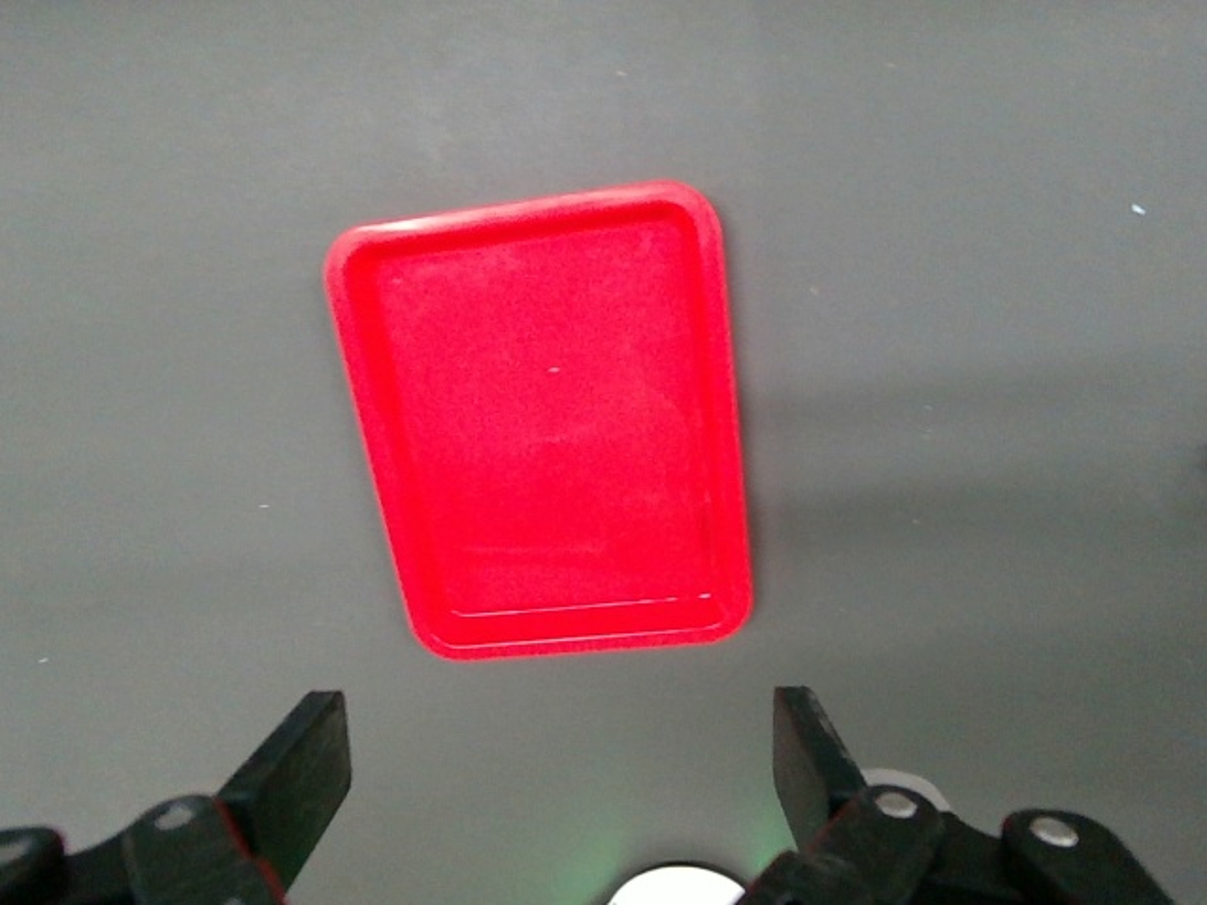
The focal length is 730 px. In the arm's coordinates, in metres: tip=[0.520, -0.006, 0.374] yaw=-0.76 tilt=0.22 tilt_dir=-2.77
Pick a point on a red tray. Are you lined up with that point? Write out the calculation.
Red tray: pixel (406, 566)
Going straight down, the gripper lands at: (643, 398)
Error right in the image ≈ -0.182 m
Error up in the image ≈ -0.129 m
Image right, in the arm's axes = (cos(yaw), sin(yaw)) = (cos(-0.76), sin(-0.76)) = (0.725, -0.689)
Image up, in the arm's axes = (-sin(yaw), cos(yaw)) = (0.689, 0.725)
Move = error right · image right + error up · image up = -0.182 · (0.725, -0.689) + (-0.129) · (0.689, 0.725) = (-0.221, 0.032) m
Goal = tip + move = (0.520, -0.006) + (-0.221, 0.032) = (0.299, 0.026) m
Distance to move = √((-0.221)² + 0.032²) = 0.223 m
Lined up (within 0.02 m)? 0.223 ≥ 0.02, so no
